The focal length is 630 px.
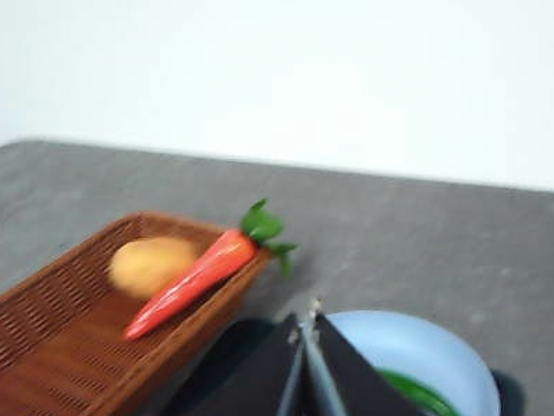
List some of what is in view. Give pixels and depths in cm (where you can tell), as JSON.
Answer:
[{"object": "pepper", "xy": [422, 401]}, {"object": "plate", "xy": [447, 366], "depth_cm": 50.4}]

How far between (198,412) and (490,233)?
66.0 cm

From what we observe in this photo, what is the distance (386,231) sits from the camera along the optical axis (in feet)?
2.379

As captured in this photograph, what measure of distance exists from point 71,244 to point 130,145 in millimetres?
283

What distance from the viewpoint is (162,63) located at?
913 millimetres

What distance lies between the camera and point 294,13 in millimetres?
796

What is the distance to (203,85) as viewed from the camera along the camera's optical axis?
0.904m

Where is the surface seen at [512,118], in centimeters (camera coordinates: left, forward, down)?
(-28.4, 74.7, -10.8)

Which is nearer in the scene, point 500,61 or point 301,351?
point 301,351

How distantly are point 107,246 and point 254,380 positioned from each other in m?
0.577

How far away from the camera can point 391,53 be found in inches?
30.28

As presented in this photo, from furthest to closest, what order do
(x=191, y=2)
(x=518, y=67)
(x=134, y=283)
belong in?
1. (x=191, y=2)
2. (x=518, y=67)
3. (x=134, y=283)

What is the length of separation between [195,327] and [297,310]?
13.4 centimetres

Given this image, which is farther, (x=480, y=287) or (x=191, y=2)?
(x=191, y=2)

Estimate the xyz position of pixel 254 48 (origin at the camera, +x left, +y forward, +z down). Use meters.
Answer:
(0.031, 0.844, -0.215)

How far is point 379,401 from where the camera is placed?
9.0cm

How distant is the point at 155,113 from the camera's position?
0.962 m

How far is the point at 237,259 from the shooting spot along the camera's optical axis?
0.581 metres
